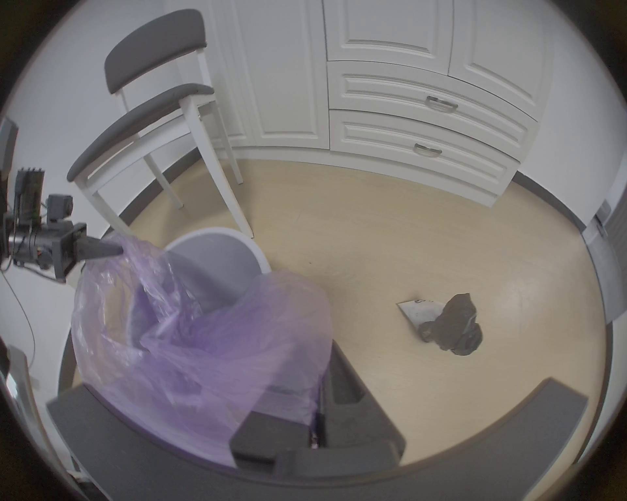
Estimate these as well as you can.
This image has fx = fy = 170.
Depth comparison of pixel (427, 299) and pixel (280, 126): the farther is pixel (280, 126).
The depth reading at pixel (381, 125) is 51.7 centimetres.
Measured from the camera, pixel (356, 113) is 51.5 centimetres away.
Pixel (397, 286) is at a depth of 40.2 centimetres.
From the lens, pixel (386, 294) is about 39.3 centimetres away.
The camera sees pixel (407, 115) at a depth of 44.4 centimetres.
